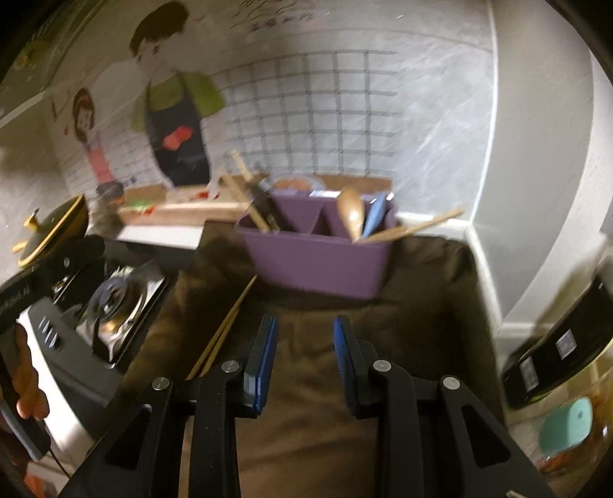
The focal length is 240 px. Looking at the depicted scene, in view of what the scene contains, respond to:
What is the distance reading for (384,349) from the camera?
0.822ft

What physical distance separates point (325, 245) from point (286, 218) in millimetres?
106

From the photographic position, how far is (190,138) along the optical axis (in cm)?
36.1

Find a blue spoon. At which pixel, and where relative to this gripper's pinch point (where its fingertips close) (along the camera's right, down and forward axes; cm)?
[373, 218], offset (8.1, -8.6, 14.4)

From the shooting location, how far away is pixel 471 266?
0.858 ft

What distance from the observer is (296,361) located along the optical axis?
0.840 ft

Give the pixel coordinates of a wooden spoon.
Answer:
[350,215]

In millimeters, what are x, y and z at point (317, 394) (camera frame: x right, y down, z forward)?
(13, 145, 225)

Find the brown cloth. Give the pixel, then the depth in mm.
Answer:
(383, 345), 255 mm

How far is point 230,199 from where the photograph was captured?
0.441m

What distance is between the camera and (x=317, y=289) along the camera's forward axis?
32.0cm

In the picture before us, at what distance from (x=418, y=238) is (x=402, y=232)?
16.3cm

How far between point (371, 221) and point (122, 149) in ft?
1.968

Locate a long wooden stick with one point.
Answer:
[417, 226]

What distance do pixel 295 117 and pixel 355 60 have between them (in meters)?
0.124

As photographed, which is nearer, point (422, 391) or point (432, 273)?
point (422, 391)

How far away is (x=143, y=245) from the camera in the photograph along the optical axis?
48.3 centimetres

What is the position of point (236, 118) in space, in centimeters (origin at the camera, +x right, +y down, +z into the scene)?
(-11.1, -22.8, 31.9)

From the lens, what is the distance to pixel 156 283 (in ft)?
1.193

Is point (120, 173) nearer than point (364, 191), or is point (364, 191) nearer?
point (364, 191)

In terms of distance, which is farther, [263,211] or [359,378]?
[263,211]
